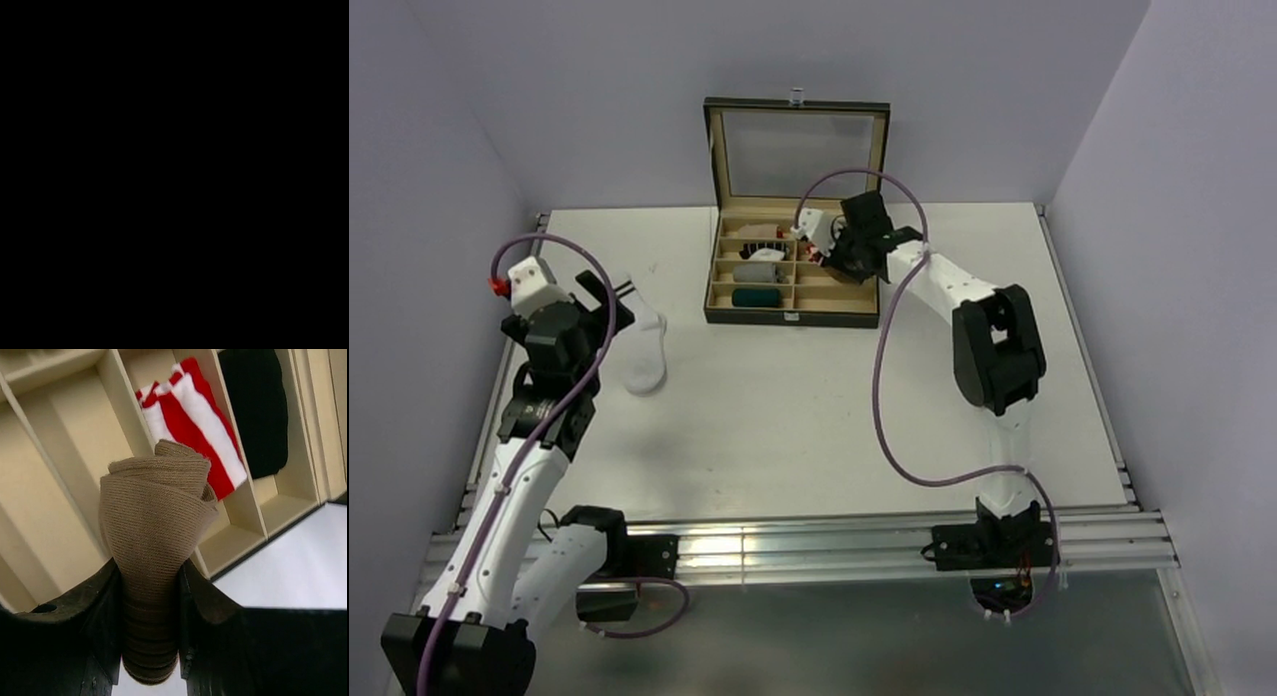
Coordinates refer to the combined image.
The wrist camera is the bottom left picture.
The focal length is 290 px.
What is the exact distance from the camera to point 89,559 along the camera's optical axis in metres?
0.207

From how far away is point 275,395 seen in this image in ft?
0.617

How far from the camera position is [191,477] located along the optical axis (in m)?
0.110

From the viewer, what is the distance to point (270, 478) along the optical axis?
255 mm

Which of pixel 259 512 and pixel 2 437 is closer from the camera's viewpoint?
pixel 2 437

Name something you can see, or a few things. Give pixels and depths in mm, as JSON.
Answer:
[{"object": "striped sock", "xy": [197, 429], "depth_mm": 166}, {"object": "rolled tan sock", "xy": [153, 508], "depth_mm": 104}]

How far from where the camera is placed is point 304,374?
0.191 m

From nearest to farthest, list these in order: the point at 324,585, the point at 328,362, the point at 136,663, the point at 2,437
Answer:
the point at 136,663, the point at 2,437, the point at 328,362, the point at 324,585

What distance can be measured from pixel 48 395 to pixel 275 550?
243 mm

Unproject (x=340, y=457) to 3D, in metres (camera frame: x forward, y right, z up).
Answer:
(0.223, 0.129, 0.050)

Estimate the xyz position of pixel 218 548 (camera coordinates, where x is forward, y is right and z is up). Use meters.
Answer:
(0.224, 0.035, -0.021)

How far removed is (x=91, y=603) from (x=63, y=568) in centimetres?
13.4

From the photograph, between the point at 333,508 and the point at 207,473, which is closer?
the point at 207,473

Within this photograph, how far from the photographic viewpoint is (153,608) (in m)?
0.107

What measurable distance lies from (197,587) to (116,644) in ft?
0.120

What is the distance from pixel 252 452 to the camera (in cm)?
19.7

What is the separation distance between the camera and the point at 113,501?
10.8cm

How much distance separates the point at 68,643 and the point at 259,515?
0.596 feet
